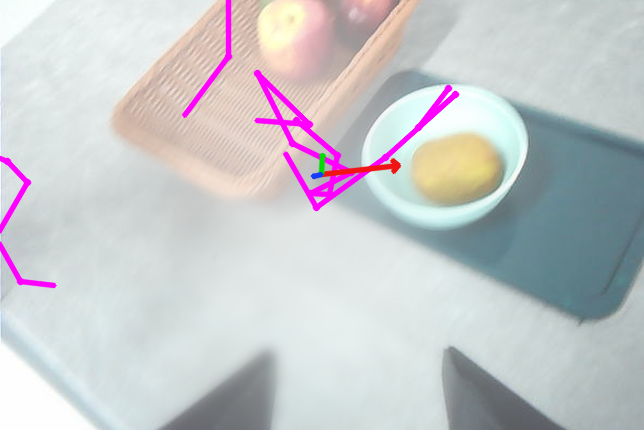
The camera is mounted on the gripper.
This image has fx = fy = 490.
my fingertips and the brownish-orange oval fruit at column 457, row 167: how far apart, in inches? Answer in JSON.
{"estimate_in": 10.9}
